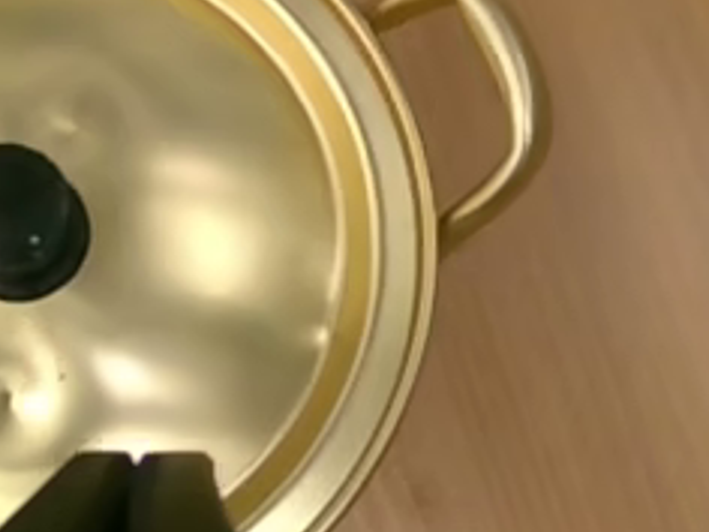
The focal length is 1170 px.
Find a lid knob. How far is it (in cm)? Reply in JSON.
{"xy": [10, 205], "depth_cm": 21.0}
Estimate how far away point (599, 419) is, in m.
0.308
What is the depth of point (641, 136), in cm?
33.0
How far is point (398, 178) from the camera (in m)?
0.246
